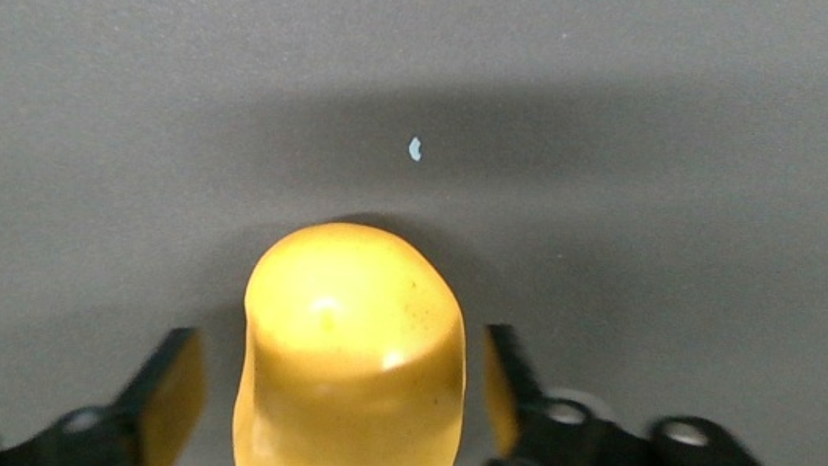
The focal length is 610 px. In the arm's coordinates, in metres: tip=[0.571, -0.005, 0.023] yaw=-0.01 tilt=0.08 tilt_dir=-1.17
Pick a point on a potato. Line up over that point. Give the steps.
Potato: pixel (350, 377)
Going straight down, the gripper lands at: (344, 376)
Gap right in the image ≈ 0.003 m
Gap up in the image ≈ 0.015 m
Image right, in the arm's axes = (cos(yaw), sin(yaw)) = (cos(-0.01), sin(-0.01)) = (1.000, -0.010)
Image up, in the arm's axes = (-sin(yaw), cos(yaw)) = (0.010, 1.000)
Move = gap right × image right + gap up × image up = 0.003 × (1.000, -0.010) + 0.015 × (0.010, 1.000) = (0.003, 0.015) m
Goal = tip + move = (0.571, -0.005) + (0.003, 0.015) = (0.574, 0.010) m
Length of the move = √(0.003² + 0.015²) = 0.015 m
Lined up to begin with (within 0.02 m)? 0.015 < 0.02, so yes
